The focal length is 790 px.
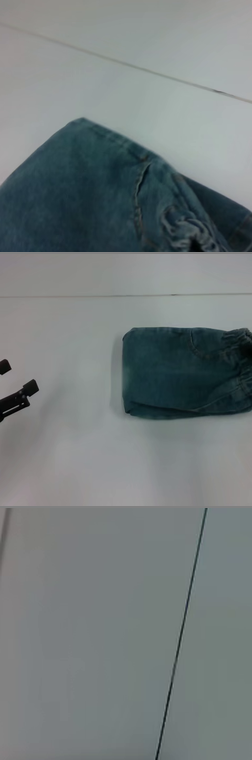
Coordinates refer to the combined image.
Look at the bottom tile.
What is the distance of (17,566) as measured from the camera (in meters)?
1.13

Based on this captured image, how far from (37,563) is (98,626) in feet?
0.47

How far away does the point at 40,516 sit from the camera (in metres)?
1.14

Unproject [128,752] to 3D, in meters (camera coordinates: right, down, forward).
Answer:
(0.004, 0.197, 1.319)

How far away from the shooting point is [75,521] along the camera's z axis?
1.18 m

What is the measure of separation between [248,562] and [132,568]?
194 mm

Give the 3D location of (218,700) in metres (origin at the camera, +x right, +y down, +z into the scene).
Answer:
(0.153, 0.110, 1.310)

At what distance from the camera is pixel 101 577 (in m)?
1.22

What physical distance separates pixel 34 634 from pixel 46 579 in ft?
0.26

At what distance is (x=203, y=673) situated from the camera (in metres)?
1.34

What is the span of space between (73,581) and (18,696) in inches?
7.31

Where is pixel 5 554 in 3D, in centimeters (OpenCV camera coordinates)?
(-16.1, -10.7, 112.2)

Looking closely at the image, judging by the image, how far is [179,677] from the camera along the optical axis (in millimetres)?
1377

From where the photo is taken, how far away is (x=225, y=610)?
1318mm

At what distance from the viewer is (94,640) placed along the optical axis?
123.3cm

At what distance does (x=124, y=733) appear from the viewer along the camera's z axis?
1.30m

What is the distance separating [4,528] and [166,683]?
1.283ft

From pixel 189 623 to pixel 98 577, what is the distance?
0.736 ft
